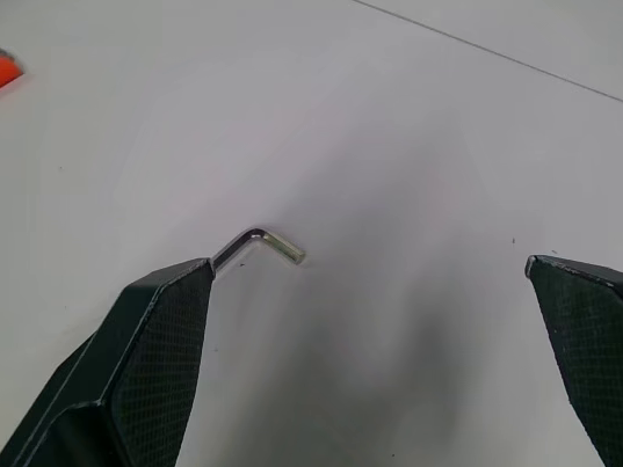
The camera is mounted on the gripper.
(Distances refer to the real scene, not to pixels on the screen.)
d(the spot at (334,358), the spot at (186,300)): 0.085 m
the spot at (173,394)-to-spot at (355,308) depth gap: 0.095 m
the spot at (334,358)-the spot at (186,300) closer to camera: The spot at (186,300)
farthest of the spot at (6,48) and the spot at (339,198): The spot at (6,48)
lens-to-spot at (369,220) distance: 0.195 m
